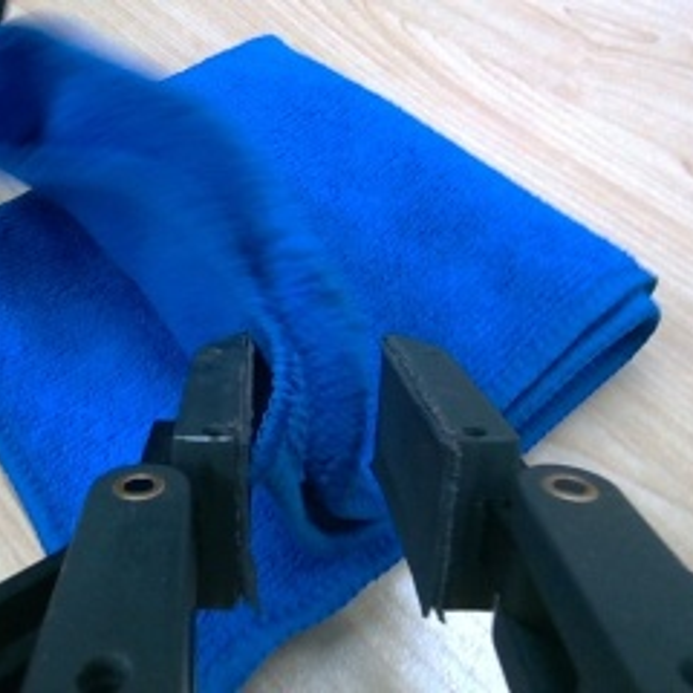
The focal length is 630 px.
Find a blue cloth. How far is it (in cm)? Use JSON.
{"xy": [246, 200], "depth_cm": 13.0}
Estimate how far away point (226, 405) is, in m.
0.08
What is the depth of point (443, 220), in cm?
15.8
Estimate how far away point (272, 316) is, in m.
0.12
